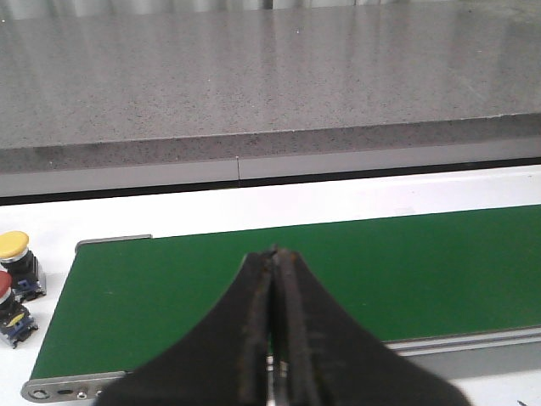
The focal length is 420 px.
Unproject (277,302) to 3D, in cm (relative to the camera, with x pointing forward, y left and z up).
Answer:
(10.3, -0.2, -2.4)

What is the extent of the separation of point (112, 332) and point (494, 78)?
66.5cm

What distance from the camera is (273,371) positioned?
10.2 cm

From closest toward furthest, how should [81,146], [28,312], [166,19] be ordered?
[28,312]
[81,146]
[166,19]

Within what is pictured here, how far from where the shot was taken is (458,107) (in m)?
0.600

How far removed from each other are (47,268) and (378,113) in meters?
0.477

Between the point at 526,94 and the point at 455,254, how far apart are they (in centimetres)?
36.5

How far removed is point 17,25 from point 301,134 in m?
0.851

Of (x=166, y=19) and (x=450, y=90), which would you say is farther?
(x=166, y=19)

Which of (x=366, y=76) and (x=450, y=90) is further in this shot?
(x=366, y=76)

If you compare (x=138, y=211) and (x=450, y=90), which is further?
(x=450, y=90)

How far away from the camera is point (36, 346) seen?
43.0cm

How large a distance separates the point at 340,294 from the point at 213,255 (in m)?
0.132

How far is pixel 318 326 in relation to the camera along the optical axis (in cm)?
7.6

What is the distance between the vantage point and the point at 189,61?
769 mm

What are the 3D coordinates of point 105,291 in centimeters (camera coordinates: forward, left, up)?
(39.4, 15.3, -8.2)

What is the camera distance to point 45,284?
0.486 metres

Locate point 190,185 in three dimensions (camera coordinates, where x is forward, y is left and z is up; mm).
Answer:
(623, 119, 26)

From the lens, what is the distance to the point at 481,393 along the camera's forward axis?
380 mm

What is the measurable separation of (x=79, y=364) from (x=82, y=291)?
2.98 inches

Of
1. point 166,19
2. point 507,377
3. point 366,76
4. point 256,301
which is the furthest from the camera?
point 166,19

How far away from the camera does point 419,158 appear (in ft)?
2.042

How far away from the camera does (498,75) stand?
2.247 feet
